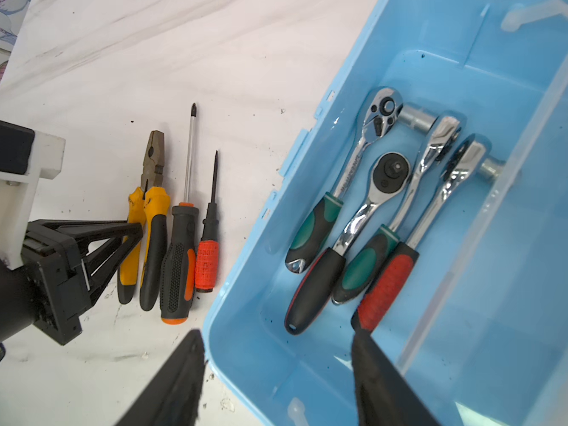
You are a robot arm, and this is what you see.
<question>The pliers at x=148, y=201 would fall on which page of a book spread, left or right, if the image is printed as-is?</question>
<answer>Left.</answer>
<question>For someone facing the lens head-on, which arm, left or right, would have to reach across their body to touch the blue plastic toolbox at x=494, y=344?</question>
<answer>Right.</answer>
